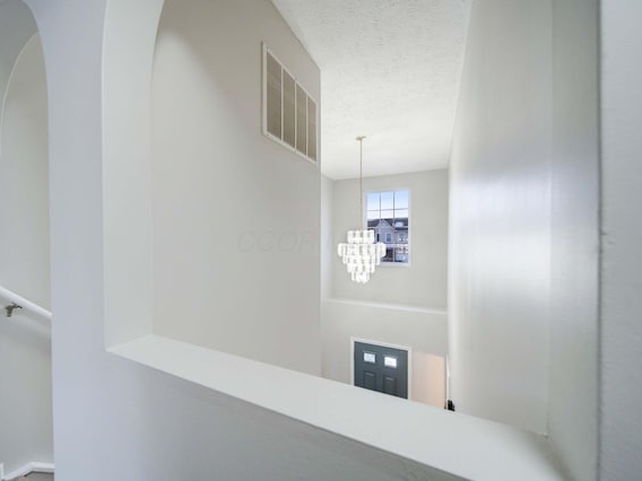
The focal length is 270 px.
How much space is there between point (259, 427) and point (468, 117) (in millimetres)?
2171

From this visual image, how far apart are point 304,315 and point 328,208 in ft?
13.1

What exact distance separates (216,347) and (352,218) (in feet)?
16.2

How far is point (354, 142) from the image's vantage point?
12.9 ft

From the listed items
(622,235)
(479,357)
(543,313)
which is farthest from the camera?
(479,357)

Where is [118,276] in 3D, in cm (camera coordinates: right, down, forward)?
(-62, 11, 78)

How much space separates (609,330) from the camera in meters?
0.32

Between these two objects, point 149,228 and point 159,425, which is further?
point 149,228

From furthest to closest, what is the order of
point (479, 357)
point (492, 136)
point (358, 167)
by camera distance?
point (358, 167) → point (479, 357) → point (492, 136)

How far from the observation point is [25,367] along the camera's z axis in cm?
141

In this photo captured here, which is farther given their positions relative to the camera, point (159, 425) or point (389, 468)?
point (159, 425)

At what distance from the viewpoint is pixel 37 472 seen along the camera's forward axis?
1431 millimetres

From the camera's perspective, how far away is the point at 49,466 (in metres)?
1.44

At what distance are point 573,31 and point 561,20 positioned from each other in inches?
3.7

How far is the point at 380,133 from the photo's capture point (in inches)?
143

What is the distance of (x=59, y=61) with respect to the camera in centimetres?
85

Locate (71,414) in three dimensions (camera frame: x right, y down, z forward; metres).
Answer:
(-0.84, 0.59, 0.85)

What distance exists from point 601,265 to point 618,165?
4.5 inches

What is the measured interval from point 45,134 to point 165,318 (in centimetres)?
147

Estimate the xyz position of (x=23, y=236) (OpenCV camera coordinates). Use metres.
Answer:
(-1.66, -0.02, 1.40)

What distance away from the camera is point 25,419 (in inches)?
55.2

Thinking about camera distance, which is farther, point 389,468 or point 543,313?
point 543,313

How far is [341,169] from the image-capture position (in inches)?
210
